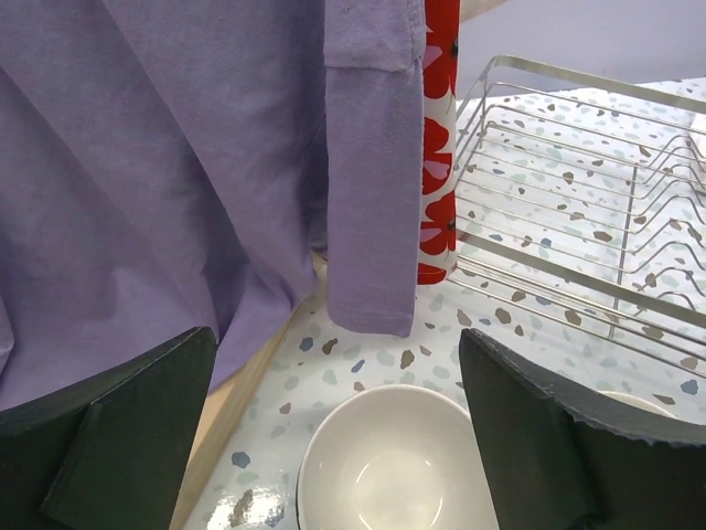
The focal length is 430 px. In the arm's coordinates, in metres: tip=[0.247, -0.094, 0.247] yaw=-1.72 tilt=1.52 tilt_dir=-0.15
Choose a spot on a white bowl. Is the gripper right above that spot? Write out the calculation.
White bowl: pixel (393, 463)
Where the gripper would land: (346, 465)
Offset right in the picture ≈ 0.032 m
Offset up in the picture ≈ 0.005 m
Picture right, in the arm's axes = (cos(yaw), sin(yaw)) = (cos(-1.72), sin(-1.72)) = (-0.149, -0.989)
Picture up, in the arm's axes = (-sin(yaw), cos(yaw)) = (0.989, -0.149)
Move = offset right · picture right + offset up · picture up = 0.032 · (-0.149, -0.989) + 0.005 · (0.989, -0.149) = (0.000, -0.032) m
New position = tip + move = (0.247, -0.094) + (0.000, -0.032) = (0.247, -0.126) m
Length of the move = √(0.000² + (-0.032)²) = 0.032 m
Lined up (within 0.02 m)? 0.032 ≥ 0.02, so no
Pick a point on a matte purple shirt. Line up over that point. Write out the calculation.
Matte purple shirt: pixel (194, 142)
Where the gripper would land: (346, 465)
Offset right in the picture ≈ -0.071 m
Offset up in the picture ≈ 0.106 m
Picture right, in the arm's axes = (cos(yaw), sin(yaw)) = (cos(-1.72), sin(-1.72)) = (-0.149, -0.989)
Picture up, in the arm's axes = (-sin(yaw), cos(yaw)) = (0.989, -0.149)
Move = offset right · picture right + offset up · picture up = -0.071 · (-0.149, -0.989) + 0.106 · (0.989, -0.149) = (0.115, 0.054) m
New position = tip + move = (0.247, -0.094) + (0.115, 0.054) = (0.362, -0.040) m
Length of the move = √(0.115² + 0.054²) = 0.127 m
Lined up before the move (within 0.02 m)? 0.127 ≥ 0.02, so no
